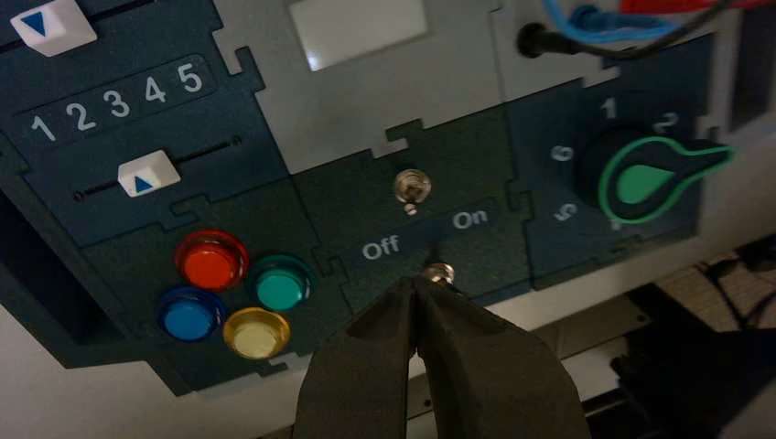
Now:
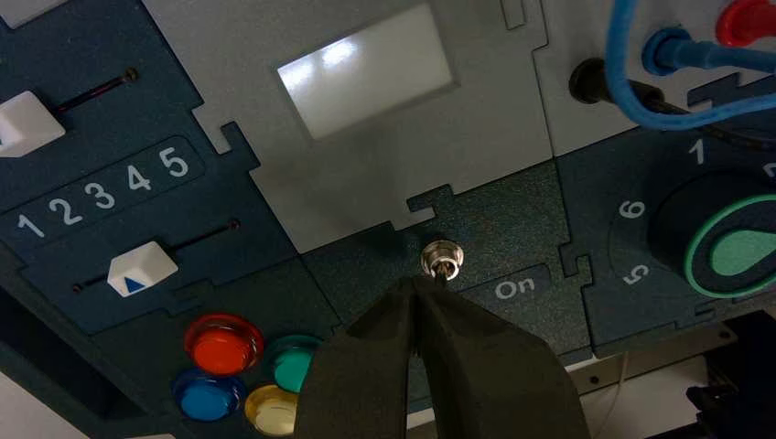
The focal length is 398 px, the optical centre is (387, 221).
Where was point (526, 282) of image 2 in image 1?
[479, 214]
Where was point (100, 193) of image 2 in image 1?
[117, 101]
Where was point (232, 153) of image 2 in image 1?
[243, 75]
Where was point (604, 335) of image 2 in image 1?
[541, 268]
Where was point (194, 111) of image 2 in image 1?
[214, 33]
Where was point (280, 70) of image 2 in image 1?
[292, 7]
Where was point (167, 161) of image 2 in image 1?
[184, 76]
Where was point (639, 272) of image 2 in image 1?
[568, 210]
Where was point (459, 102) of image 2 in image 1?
[432, 49]
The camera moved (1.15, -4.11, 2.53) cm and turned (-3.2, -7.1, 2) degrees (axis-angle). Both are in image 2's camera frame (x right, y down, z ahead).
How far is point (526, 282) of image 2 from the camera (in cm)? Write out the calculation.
In image 1: (479, 214)
Lens distortion: small
Without the rotation = (479, 214) rotated by (3.2, 7.1, -2) degrees = (532, 187)
Parallax in y = 187 - 282 = -95 px
Pixels from centre = 187 - 221 = -34 px
Depth = (focal length * move down - pixels from centre * move ahead) / parallax = (398 * (-4.11) - (-34) * 2.53) / (-95) = (-1635.78 - (-86.02)) / (-95) = -1549.76 / (-95) = 16.3 cm
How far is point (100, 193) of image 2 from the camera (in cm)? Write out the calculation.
In image 1: (117, 101)
Lens distortion: small
Without the rotation = (117, 101) rotated by (3.2, 7.1, -2) degrees = (176, 94)
Parallax in y = 94 - 193 = -99 px
Pixels from centre = 94 - 221 = -127 px
Depth = (focal length * move down - pixels from centre * move ahead) / parallax = (398 * (-4.11) - (-127) * 2.53) / (-99) = (-1635.78 - (-321.31)) / (-99) = -1314.47 / (-99) = 13.3 cm
